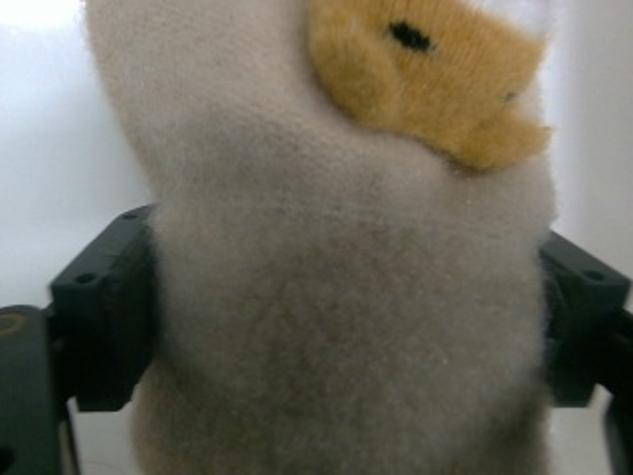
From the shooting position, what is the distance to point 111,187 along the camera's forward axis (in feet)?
0.358

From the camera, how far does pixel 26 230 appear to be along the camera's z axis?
10.4 cm

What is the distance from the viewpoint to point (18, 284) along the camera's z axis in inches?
4.13

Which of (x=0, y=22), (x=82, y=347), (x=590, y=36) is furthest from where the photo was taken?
(x=590, y=36)

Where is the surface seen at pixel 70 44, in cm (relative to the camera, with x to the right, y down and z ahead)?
(-6.1, -4.8, 10.1)

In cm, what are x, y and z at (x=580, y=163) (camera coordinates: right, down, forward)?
(8.9, -2.5, 15.0)

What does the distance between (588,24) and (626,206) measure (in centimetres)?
6.3

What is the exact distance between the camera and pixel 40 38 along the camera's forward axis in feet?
0.324

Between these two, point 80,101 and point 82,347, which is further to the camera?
point 80,101

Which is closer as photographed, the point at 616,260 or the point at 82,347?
the point at 82,347

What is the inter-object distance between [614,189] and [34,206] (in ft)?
0.600

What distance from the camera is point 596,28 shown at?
5.69 inches

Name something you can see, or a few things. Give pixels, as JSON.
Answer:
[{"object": "plush toy", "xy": [343, 297]}]

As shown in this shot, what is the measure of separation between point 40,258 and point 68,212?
0.014 m

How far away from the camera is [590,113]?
14.9 centimetres

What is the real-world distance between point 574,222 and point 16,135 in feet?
0.565

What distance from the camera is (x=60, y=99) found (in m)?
0.102

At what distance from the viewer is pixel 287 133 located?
0.243 feet
